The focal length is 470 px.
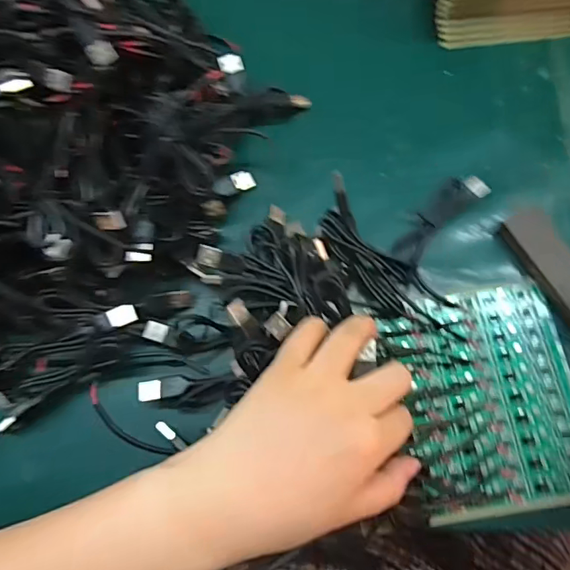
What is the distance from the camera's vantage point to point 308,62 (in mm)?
413

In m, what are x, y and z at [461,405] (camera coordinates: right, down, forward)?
(0.118, 0.079, 0.308)

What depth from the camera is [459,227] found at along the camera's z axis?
0.344 m

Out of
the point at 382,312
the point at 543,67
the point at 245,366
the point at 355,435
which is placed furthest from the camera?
the point at 543,67

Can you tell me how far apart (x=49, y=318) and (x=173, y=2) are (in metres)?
0.292

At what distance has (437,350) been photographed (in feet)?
1.054

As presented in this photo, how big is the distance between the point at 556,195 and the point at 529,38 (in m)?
0.156

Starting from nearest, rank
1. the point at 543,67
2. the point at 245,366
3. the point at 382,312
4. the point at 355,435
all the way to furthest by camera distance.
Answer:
the point at 355,435, the point at 245,366, the point at 382,312, the point at 543,67

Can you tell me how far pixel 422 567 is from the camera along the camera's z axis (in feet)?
1.259

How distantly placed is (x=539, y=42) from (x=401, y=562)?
460mm

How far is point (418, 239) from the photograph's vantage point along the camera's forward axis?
1.121 ft

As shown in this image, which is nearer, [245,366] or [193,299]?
[245,366]

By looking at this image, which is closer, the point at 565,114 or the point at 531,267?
the point at 531,267

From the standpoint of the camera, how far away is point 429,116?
1.208ft

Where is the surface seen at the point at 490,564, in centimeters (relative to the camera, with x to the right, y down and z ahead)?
(18.3, 24.5, 41.7)

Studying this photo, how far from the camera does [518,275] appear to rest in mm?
327

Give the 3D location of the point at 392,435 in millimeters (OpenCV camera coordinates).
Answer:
(57, 78, 248)

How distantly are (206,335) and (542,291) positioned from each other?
24.3 cm

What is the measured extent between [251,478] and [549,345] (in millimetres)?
218

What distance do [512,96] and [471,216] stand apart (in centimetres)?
11.9

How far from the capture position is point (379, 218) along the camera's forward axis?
1.155ft

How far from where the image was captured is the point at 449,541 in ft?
1.359

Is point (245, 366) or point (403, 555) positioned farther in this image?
point (403, 555)
